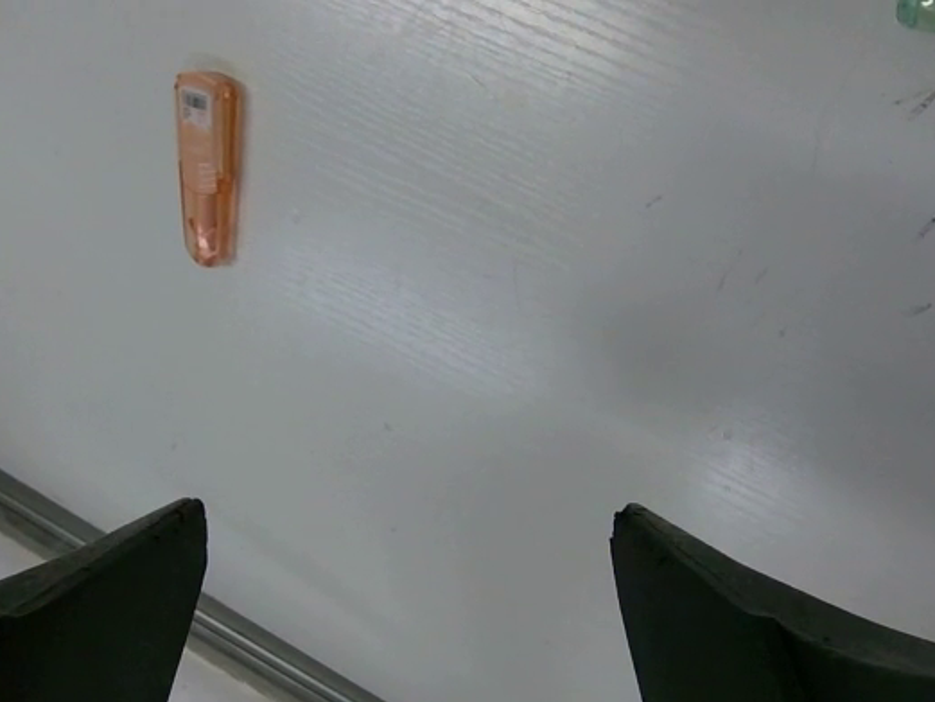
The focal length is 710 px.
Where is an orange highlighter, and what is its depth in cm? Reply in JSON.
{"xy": [209, 99], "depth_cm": 29.3}
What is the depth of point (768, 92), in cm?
22.5
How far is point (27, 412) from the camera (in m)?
0.462
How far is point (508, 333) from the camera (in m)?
0.300
